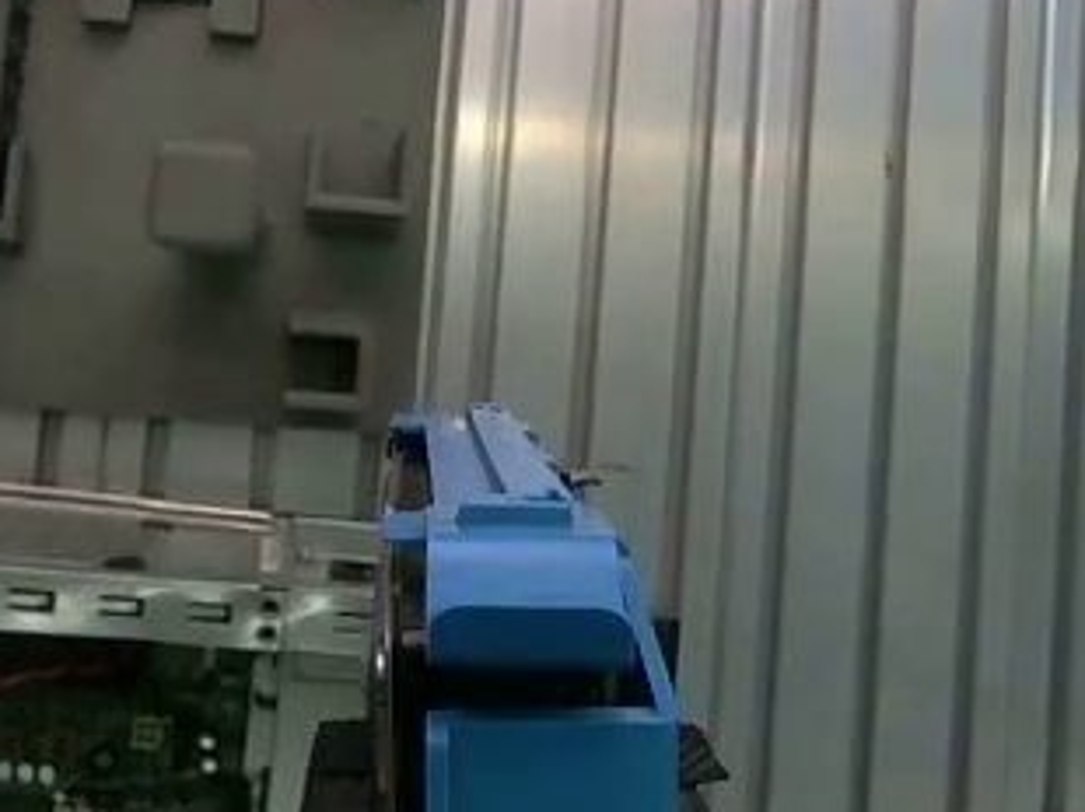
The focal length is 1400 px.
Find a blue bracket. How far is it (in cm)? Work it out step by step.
Pixel: (551, 796)
Edge pixels: (425, 733), (677, 714)
Span in the image = sqrt((677 - 425)**2 + (733 - 714)**2) = 253 px
Real span ~ 2.2 cm
Distance = focal length * real span / span in the image = 1400 * 2.2 / 253 = 12.2 cm
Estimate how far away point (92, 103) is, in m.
0.520
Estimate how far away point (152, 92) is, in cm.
52.2
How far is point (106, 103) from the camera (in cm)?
52.0
